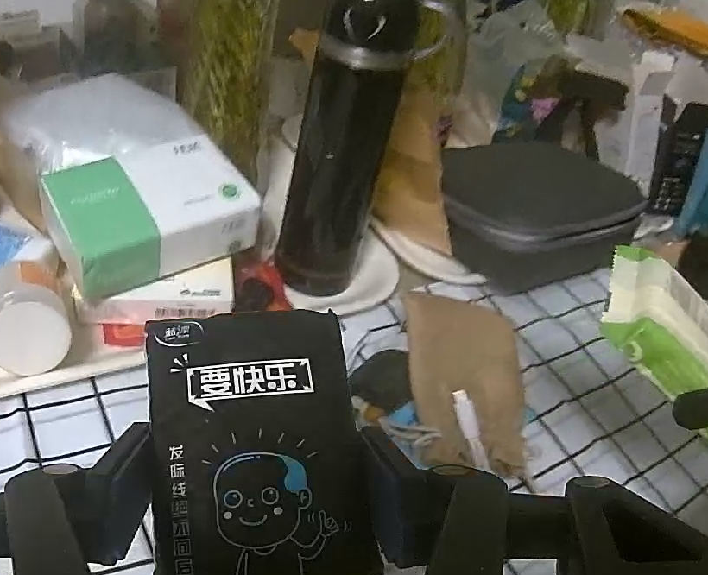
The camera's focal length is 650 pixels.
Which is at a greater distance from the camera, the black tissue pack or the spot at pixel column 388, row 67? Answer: spot at pixel column 388, row 67
